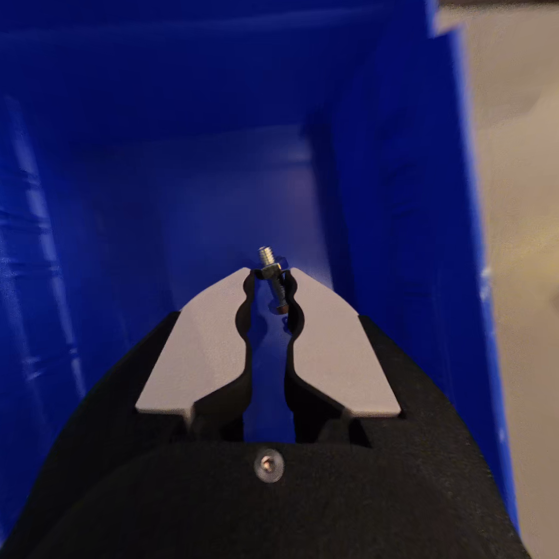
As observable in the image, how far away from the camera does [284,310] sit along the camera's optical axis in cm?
14.2

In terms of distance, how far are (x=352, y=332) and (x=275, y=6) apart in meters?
0.146

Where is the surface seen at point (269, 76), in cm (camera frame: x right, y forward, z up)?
(-0.6, 15.3, 11.9)

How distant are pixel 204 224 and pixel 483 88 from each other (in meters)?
0.260

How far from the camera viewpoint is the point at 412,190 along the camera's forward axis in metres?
0.140

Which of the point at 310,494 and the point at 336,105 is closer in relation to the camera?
the point at 310,494

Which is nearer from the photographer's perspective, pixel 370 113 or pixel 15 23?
pixel 15 23

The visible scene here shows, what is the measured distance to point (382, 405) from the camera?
6.5 centimetres

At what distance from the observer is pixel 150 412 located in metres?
0.060

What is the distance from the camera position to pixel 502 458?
0.118 meters

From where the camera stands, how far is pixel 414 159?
135mm

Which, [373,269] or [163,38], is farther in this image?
[373,269]

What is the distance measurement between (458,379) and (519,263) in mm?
172

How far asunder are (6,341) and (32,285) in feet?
0.096

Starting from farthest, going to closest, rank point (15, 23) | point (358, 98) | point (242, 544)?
point (358, 98), point (15, 23), point (242, 544)

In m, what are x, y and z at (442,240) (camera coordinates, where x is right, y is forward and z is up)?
(0.079, 0.127, 0.019)

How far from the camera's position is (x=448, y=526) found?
4.2 centimetres

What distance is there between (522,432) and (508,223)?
0.625 ft

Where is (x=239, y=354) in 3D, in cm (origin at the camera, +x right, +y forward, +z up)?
(-1.2, 7.7, -2.3)

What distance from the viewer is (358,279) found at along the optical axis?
0.659ft

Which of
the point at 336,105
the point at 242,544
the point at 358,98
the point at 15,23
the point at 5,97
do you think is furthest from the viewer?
the point at 336,105

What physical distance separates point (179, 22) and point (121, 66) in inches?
1.50

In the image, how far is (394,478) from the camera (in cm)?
4.7
